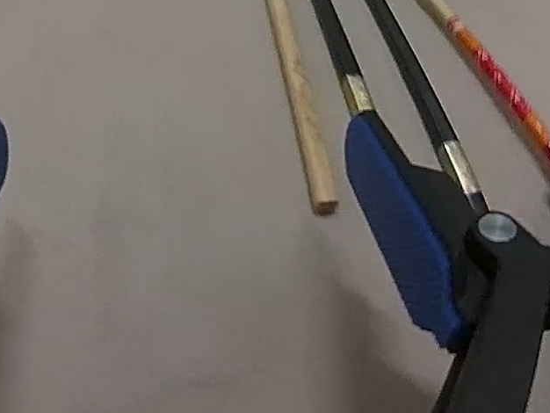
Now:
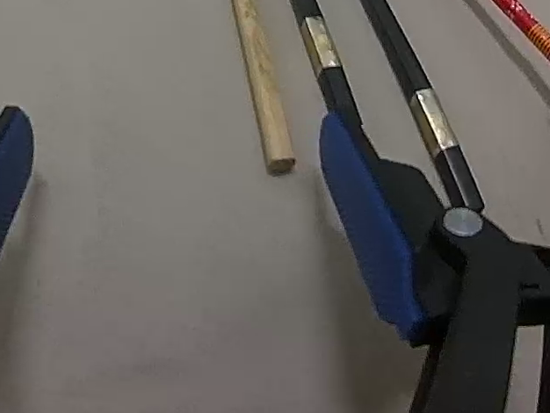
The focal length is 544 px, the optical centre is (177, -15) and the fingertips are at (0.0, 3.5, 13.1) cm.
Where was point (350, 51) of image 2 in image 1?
[385, 103]
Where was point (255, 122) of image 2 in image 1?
[301, 169]
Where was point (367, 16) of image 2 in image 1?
[401, 75]
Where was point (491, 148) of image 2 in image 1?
[507, 199]
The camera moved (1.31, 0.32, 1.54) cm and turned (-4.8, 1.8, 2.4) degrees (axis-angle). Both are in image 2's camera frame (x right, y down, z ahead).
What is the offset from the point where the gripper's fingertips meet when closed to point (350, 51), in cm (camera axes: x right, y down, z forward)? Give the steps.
In image 1: (385, 103)
Lens distortion: too large to triangulate
Depth by eye ≈ 16.0 cm
Right of the camera ≈ 5.3 cm
Down from the camera ≈ 2.0 cm
Offset = (right, down, depth) − fingertips = (5.3, 2.0, 16.0) − (0.0, 3.5, 13.1) = (5.3, -1.5, 2.9) cm
Between the fingers? no
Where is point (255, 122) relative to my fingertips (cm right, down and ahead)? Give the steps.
In image 1: (301, 169)
Lens distortion: too large to triangulate
Depth by eye ≈ 14.2 cm
Right of the camera = (x − centre x) × depth ÷ focal length = (255 − 177) × 14.2 ÷ 544 = 2.0 cm
Down from the camera = (y − centre y) × depth ÷ focal length = (122 − (-15)) × 14.2 ÷ 544 = 3.6 cm
Offset = (right, down, depth) − fingertips = (2.0, 3.6, 14.2) − (0.0, 3.5, 13.1) = (2.0, 0.1, 1.1) cm
Between the fingers? maybe
